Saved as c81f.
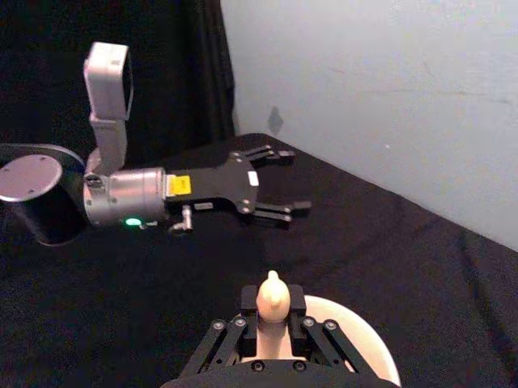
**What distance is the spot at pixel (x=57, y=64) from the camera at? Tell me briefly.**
Depth: 0.718 m.

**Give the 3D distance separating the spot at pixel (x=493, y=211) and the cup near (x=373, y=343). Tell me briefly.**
Just about 0.295 m.

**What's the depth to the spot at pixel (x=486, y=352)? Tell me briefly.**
Somewhere near 0.286 m.

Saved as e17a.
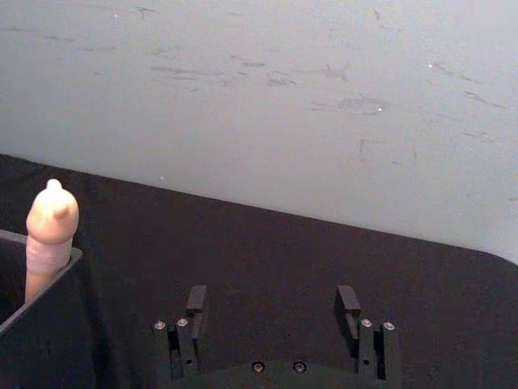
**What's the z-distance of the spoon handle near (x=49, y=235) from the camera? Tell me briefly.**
0.118 m from the camera.

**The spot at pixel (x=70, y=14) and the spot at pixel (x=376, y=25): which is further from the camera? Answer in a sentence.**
The spot at pixel (x=70, y=14) is the farther one.

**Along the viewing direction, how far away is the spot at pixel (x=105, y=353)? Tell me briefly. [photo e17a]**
About 0.233 m.

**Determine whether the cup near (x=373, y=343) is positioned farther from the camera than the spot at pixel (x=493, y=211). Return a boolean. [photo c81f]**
False

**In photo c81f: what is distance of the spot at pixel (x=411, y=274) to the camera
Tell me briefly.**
0.375 m or so.

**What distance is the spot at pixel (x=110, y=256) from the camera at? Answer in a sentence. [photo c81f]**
The camera is 0.455 m from the spot at pixel (x=110, y=256).

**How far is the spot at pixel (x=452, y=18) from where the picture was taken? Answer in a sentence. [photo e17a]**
I'd say 0.304 m.

